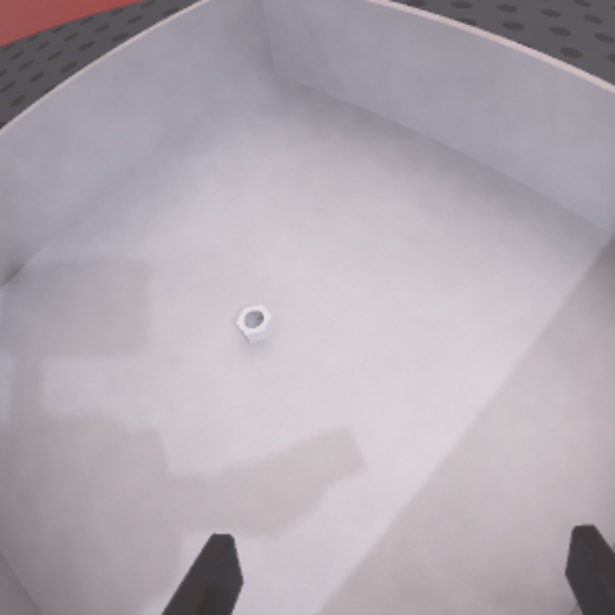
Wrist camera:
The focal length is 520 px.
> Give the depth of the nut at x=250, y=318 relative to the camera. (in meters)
Depth: 0.218 m.
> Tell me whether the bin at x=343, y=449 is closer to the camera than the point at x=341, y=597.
nope
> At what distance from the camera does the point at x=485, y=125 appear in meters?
Around 0.238 m.
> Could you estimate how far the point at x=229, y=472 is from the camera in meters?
That's 0.184 m.
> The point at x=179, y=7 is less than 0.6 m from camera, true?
yep
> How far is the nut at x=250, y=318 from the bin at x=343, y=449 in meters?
Straight line: 0.069 m.
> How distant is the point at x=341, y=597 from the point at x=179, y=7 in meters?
Close to 0.510 m.
